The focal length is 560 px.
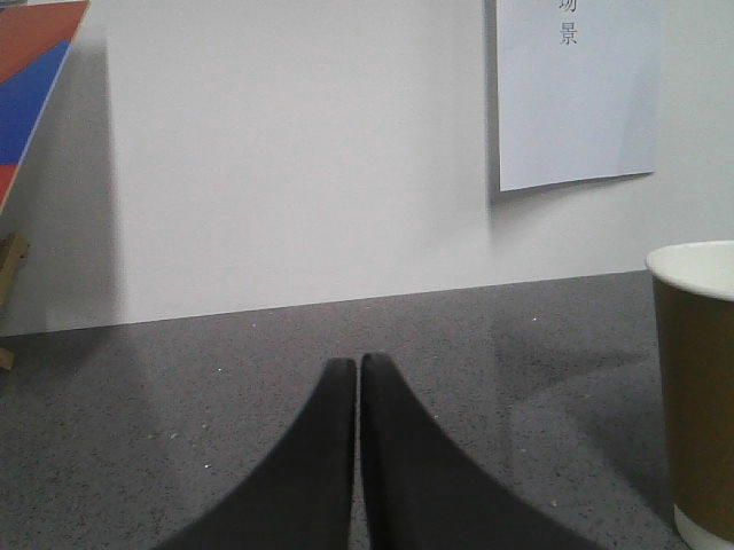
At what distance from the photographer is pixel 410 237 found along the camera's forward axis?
0.652 metres

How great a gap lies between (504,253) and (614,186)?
141mm

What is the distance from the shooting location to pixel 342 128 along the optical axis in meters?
0.621

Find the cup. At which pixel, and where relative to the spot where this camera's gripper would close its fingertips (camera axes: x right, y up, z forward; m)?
[699,391], offset (0.147, -0.030, 0.124)

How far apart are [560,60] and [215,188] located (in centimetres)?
38.8

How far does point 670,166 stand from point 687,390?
0.460 meters

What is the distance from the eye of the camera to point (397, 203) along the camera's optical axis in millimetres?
642

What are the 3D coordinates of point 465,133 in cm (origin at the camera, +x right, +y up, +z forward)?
(12.1, 12.8, 62.5)

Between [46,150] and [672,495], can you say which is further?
[46,150]

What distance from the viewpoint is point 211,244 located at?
649 mm

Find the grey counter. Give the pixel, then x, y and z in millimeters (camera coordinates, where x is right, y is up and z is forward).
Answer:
(231,367), at (-111, -105, 508)

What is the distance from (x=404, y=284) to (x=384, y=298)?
0.124ft

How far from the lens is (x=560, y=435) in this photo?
13.75 inches

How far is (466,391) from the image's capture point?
416 millimetres

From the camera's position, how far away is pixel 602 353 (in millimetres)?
455

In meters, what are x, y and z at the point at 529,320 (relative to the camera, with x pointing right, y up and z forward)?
(0.165, -0.067, 0.540)

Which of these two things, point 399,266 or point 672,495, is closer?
point 672,495

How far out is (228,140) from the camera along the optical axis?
62.2 cm

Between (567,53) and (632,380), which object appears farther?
(567,53)
